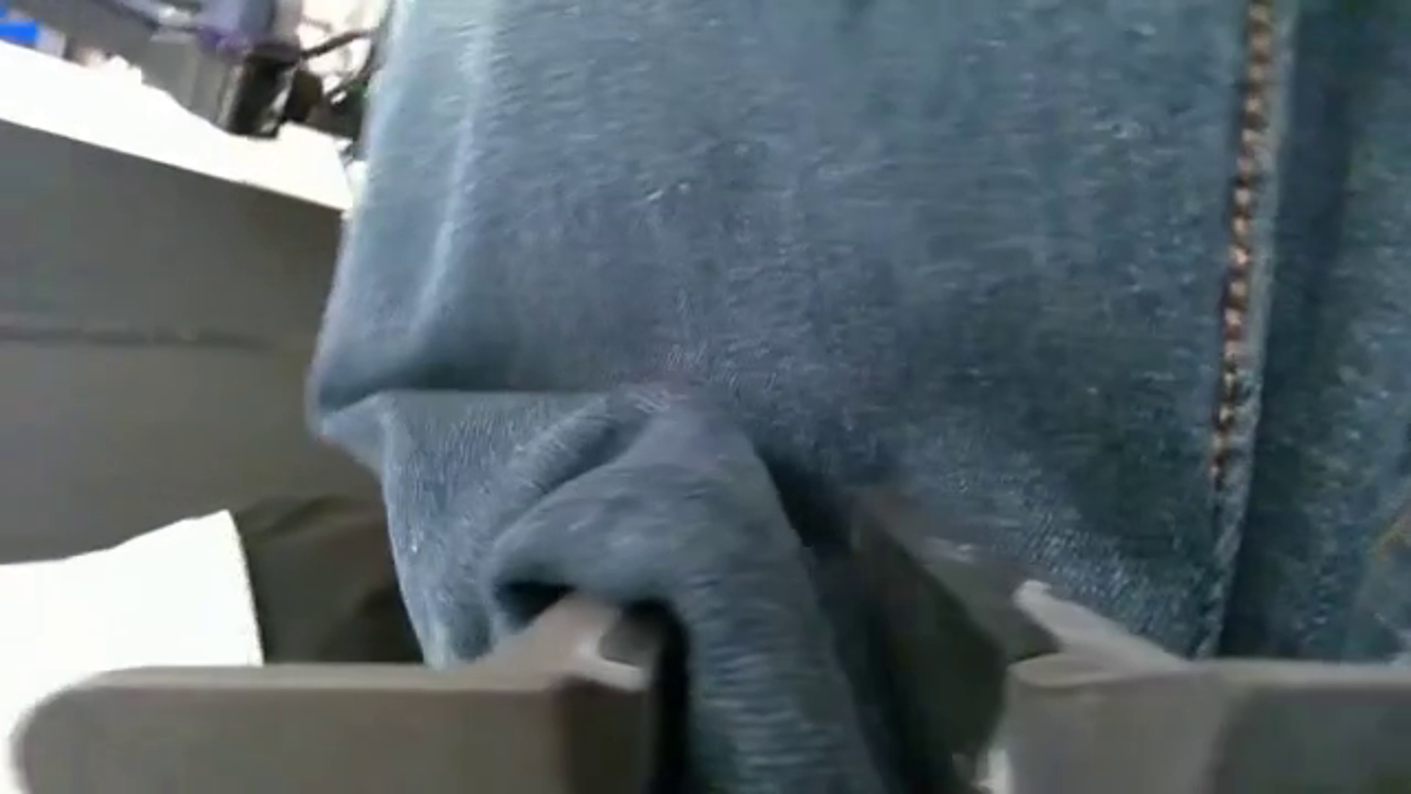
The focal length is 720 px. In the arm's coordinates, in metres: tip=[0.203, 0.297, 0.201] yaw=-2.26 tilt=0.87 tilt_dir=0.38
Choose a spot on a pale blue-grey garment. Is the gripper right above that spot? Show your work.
Pale blue-grey garment: at (785, 252)
Where the gripper would land: (784, 520)
Offset right in the picture ≈ -0.006 m
Offset up in the picture ≈ 0.043 m
Picture right, in the arm's axes = (cos(yaw), sin(yaw)) = (cos(-2.26), sin(-2.26)) = (-0.636, -0.772)
Picture up, in the arm's axes = (-sin(yaw), cos(yaw)) = (0.772, -0.636)
Move = offset right × picture right + offset up × picture up = -0.006 × (-0.636, -0.772) + 0.043 × (0.772, -0.636) = (0.037, -0.023) m
Target = tip + move = (0.203, 0.297) + (0.037, -0.023) = (0.240, 0.274) m
Distance to move = √(0.037² + (-0.023)²) = 0.044 m
Lined up (within 0.02 m)? 0.044 ≥ 0.02, so no
